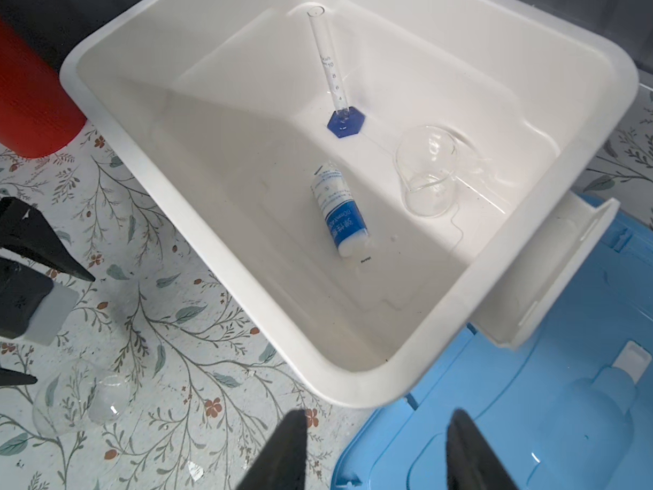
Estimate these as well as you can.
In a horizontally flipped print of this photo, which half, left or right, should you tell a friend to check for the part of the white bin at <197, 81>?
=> Right
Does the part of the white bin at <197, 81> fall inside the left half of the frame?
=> Yes
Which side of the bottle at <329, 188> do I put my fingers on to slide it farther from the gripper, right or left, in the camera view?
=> Right
